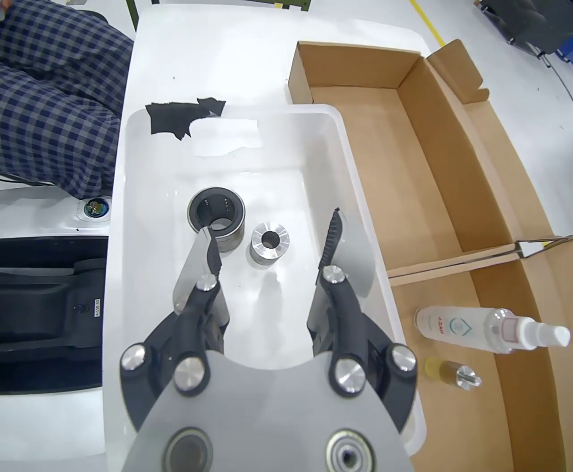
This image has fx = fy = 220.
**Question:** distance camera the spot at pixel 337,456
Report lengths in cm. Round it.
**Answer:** It's roughly 4 cm from the lens.

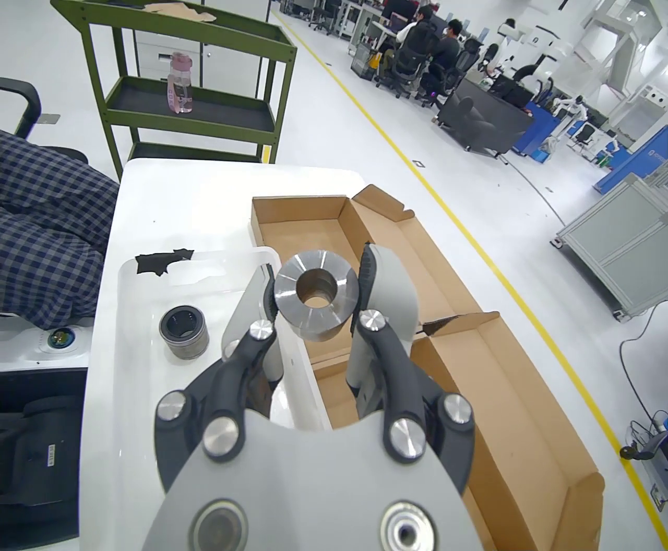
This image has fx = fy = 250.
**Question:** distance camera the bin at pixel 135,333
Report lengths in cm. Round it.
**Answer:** It's roughly 34 cm from the lens.

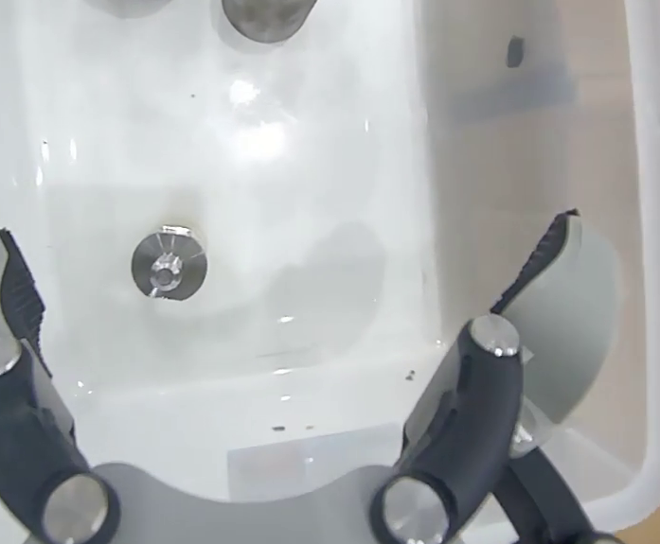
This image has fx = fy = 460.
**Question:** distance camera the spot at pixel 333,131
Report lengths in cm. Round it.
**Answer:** It's roughly 19 cm from the lens.

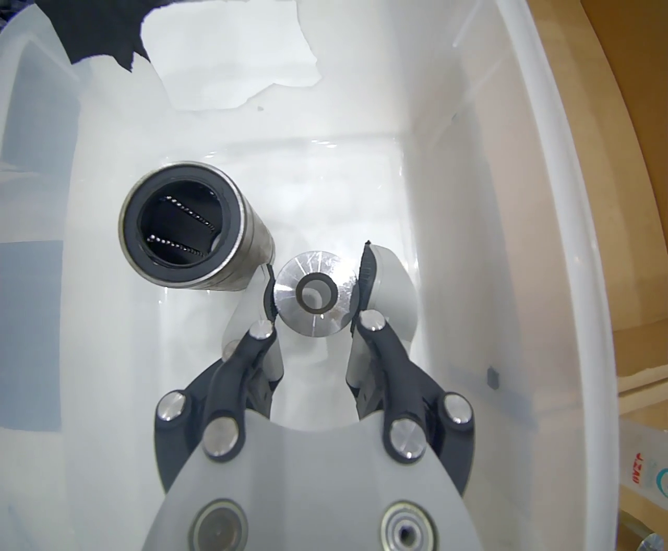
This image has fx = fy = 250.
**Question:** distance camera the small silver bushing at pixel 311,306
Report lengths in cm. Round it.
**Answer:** It's roughly 11 cm from the lens.

